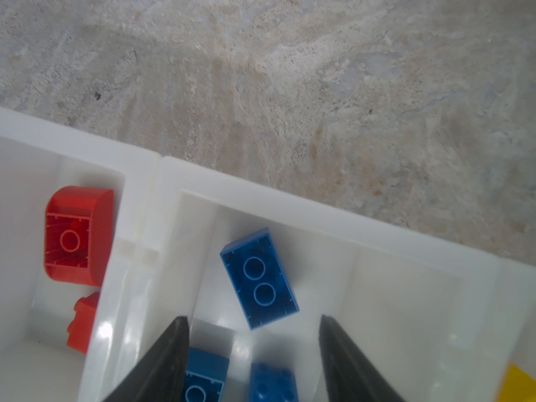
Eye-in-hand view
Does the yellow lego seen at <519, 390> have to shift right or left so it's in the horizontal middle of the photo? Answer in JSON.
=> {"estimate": "left"}
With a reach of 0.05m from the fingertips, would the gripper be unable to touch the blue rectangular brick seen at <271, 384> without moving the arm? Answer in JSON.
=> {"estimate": true}
